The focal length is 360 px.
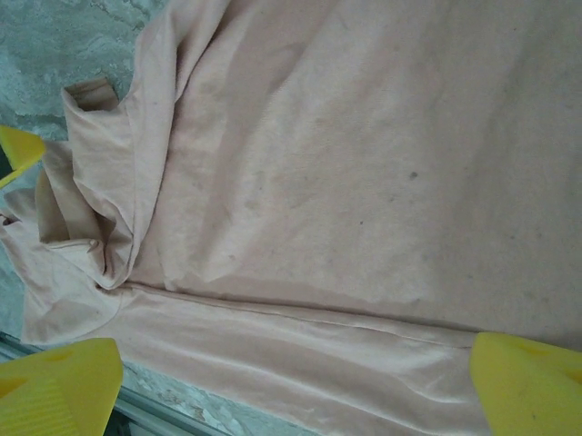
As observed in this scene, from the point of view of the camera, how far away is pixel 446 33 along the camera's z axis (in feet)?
0.581

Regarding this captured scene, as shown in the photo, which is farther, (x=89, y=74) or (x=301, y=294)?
(x=89, y=74)

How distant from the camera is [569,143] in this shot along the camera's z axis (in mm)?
164

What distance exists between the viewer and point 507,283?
0.192 meters

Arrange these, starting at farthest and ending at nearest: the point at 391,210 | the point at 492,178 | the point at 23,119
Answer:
the point at 23,119 → the point at 391,210 → the point at 492,178

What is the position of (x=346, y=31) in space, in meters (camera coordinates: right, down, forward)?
(0.031, -0.107, 0.201)

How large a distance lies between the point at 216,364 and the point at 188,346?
3.6 centimetres

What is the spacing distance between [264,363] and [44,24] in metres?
0.379

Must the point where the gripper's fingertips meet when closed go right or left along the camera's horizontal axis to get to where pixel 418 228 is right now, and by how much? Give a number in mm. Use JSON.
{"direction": "right", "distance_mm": 73}

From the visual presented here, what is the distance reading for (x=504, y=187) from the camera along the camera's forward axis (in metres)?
0.182

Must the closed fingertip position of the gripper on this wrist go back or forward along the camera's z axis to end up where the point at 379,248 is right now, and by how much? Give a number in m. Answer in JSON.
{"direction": "forward", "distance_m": 0.131}

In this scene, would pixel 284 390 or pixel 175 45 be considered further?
pixel 284 390

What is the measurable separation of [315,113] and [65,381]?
0.625 feet

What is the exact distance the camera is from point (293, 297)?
0.882ft

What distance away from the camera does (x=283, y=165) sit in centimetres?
24.4

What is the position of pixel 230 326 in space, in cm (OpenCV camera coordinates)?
(-5.4, 9.5, 31.0)

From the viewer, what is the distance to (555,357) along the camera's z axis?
0.246 ft

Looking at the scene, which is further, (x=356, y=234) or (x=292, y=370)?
(x=292, y=370)

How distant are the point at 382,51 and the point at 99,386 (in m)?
0.197

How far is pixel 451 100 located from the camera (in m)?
0.184

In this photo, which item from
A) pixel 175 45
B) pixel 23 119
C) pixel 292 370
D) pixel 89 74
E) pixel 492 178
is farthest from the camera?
pixel 23 119

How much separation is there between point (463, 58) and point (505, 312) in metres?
0.138

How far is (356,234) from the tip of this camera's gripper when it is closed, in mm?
144

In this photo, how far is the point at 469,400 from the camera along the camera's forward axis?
0.718 feet

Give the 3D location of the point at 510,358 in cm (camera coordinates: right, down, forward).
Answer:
(4.9, 3.1, 7.9)

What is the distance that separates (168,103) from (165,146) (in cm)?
3.8

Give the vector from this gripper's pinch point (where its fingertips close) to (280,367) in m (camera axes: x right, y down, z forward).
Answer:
(-0.011, 0.088, 0.200)
